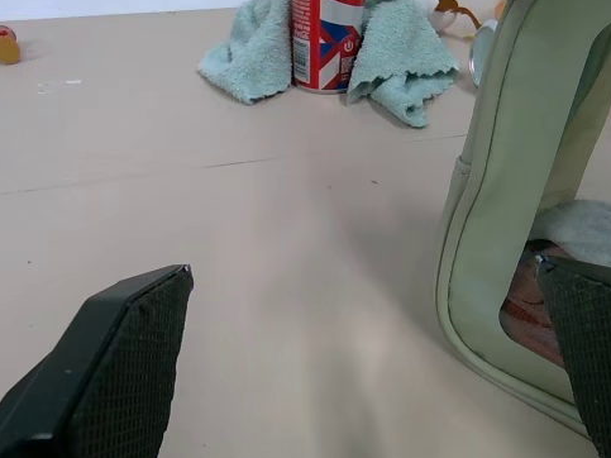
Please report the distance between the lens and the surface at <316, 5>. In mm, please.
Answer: 364mm
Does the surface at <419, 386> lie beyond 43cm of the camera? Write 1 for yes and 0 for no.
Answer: 0
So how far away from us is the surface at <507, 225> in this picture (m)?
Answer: 0.17m
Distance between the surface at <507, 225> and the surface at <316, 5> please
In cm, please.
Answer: 26cm
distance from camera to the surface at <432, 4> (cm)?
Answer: 47cm
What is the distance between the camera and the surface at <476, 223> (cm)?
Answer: 18cm
